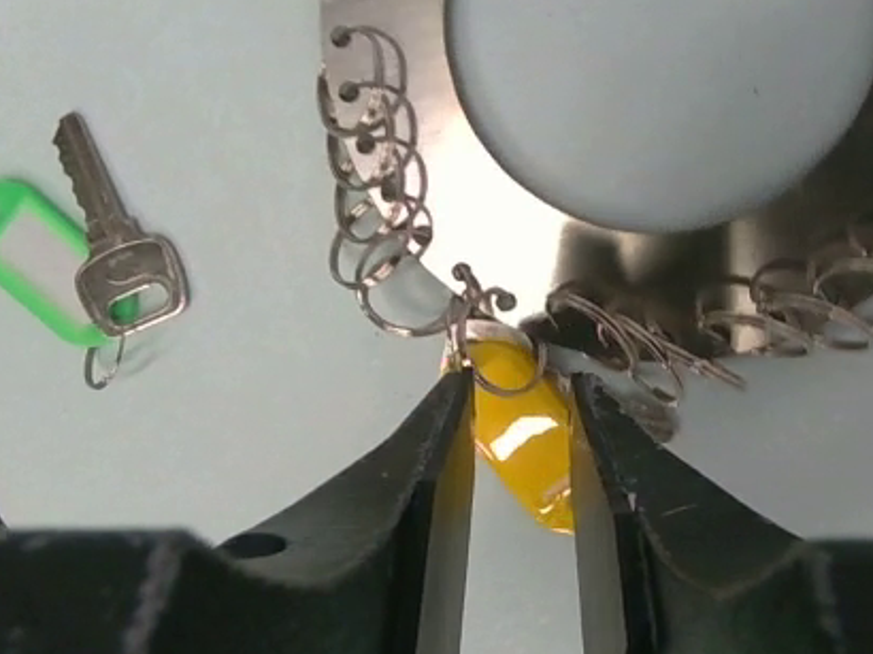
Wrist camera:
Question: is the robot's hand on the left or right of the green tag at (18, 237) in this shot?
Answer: right

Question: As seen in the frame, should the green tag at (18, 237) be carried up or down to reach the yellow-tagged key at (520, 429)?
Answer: down

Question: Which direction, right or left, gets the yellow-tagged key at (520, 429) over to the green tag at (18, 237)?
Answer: left

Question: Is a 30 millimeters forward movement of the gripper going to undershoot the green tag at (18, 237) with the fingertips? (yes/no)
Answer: yes

